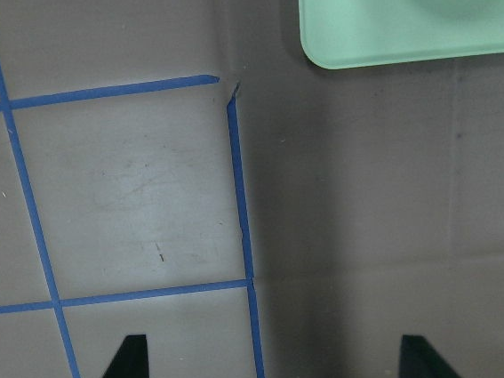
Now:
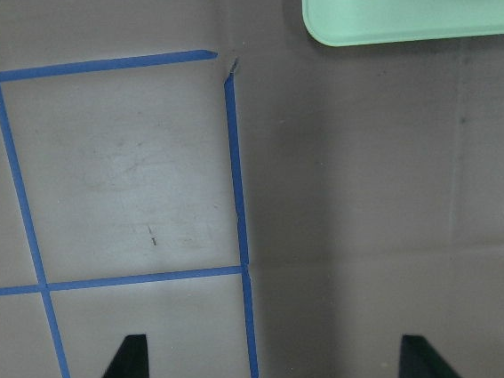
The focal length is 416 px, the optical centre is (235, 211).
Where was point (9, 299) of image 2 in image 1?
[23, 315]
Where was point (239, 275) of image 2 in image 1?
[245, 288]
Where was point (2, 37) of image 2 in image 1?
[13, 67]
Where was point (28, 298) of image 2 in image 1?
[41, 314]
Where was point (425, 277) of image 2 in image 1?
[425, 286]
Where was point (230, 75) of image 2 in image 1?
[232, 98]
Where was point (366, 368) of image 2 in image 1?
[370, 376]
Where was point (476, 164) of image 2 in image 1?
[473, 178]
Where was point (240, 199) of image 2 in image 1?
[244, 216]
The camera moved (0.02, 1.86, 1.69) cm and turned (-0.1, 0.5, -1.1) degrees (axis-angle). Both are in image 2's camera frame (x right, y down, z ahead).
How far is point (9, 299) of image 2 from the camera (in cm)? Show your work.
Same point in image 1: (23, 315)
Lens distortion: small
Without the rotation = (23, 315) rotated by (0.1, -0.5, 1.1) degrees = (17, 311)
Parallax in y = 311 - 299 = 12 px
Pixels from centre = 311 - 211 = 100 px
Depth = (focal length * move down - pixels from centre * move ahead) / parallax = (416 * 1.86 - 100 * 1.69) / 12 = (773.76 - 169) / 12 = 604.76 / 12 = 50.4 cm
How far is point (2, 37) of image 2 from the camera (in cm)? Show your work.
Same point in image 1: (13, 67)
Lens distortion: small
Without the rotation = (13, 67) rotated by (0.1, -0.5, 1.1) degrees = (11, 61)
Parallax in y = 61 - 37 = 24 px
Pixels from centre = 61 - 211 = -150 px
Depth = (focal length * move down - pixels from centre * move ahead) / parallax = (416 * 1.86 - (-150) * 1.69) / 24 = (773.76 - (-253.5)) / 24 = 1027.26 / 24 = 42.8 cm
